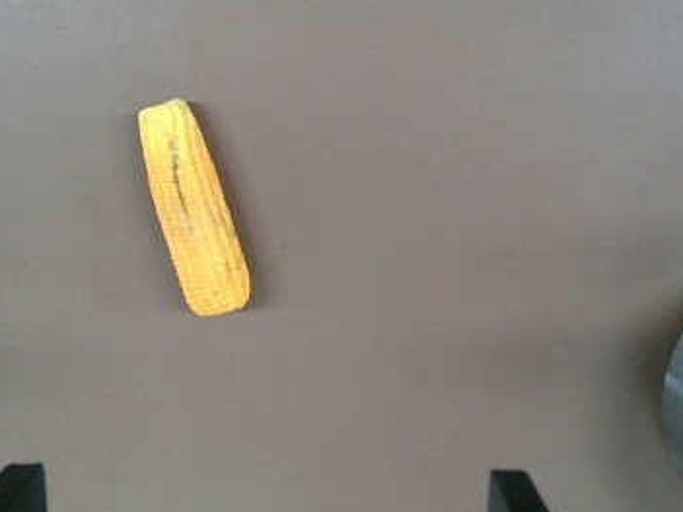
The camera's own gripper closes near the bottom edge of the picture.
What's the lateral misalignment of the corn relative to the jaws? Answer in cm.
Answer: left: 7.6 centimetres
From the fingertips, how far forward (along the gripper axis) is the corn? Answer in cm.
Answer: 35.6 centimetres
Up or down, and how much, to bring the fingers in line with the corn in the wrist camera picture? Answer in cm.
Answer: up: 2.2 centimetres
